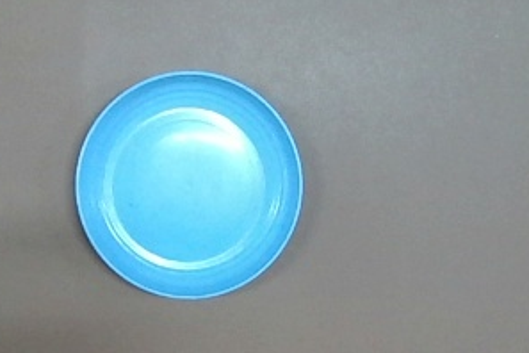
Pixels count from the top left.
Query: Estimate the plate at 187,177's real width, not how big it looks in the image. [cm] Tell me briefly.
Result: The breadth of the plate at 187,177 is about 19.5 centimetres.
